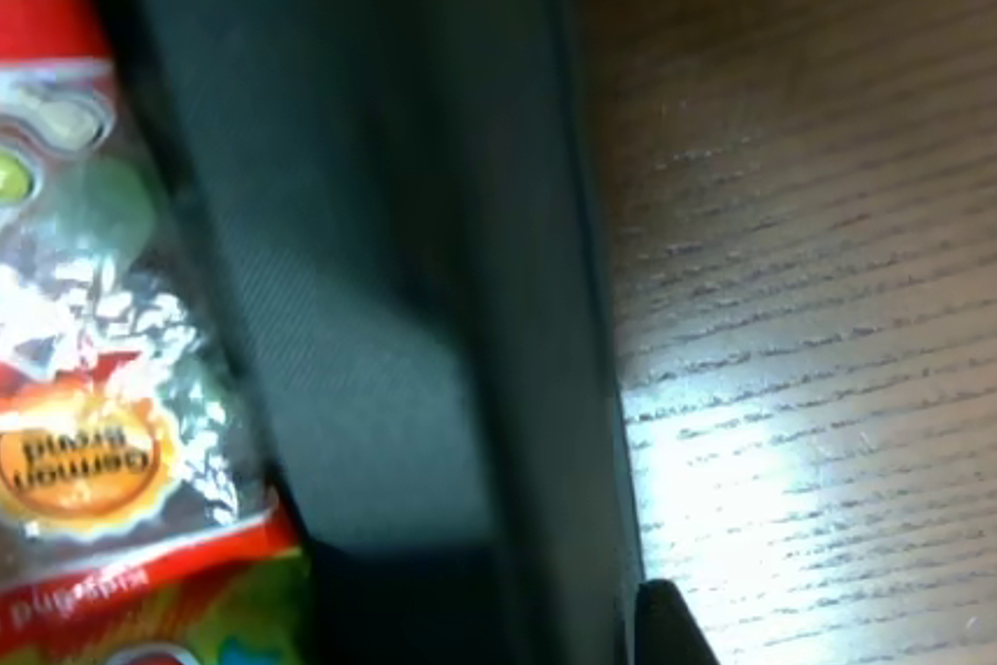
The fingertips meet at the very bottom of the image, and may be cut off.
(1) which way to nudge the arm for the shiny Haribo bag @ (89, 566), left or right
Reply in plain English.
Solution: The answer is left.
